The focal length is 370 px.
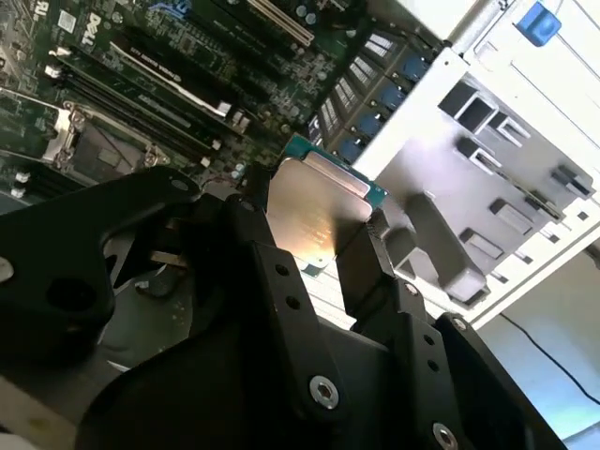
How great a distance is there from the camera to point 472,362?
0.101m

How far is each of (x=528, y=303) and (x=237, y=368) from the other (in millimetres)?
1955

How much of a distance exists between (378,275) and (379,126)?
5.00 inches

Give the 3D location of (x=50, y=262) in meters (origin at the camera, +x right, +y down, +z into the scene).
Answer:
(-0.044, 0.007, 0.065)

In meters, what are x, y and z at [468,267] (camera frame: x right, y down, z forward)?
(0.136, 0.035, 0.297)

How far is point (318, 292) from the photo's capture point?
493 mm

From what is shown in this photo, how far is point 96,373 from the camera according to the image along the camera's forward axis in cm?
6.1

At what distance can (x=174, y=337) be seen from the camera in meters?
0.360

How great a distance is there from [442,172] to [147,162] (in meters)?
0.306

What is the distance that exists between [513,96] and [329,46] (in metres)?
0.198

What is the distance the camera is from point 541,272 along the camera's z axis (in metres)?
0.486

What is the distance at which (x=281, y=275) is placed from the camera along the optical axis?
8.5cm

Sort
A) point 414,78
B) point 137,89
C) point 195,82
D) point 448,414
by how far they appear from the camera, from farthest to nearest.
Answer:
point 137,89 → point 195,82 → point 414,78 → point 448,414

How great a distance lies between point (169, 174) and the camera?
109 millimetres

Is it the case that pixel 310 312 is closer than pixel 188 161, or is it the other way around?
pixel 310 312

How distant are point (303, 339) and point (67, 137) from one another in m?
0.365

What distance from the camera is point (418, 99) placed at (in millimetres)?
194

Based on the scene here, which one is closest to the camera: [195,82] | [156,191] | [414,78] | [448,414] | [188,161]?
[448,414]

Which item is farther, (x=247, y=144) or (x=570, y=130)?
(x=570, y=130)

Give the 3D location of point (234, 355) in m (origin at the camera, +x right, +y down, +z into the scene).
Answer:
(-0.013, 0.025, 0.072)

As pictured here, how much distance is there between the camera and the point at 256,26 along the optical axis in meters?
0.305

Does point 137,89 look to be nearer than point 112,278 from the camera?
No
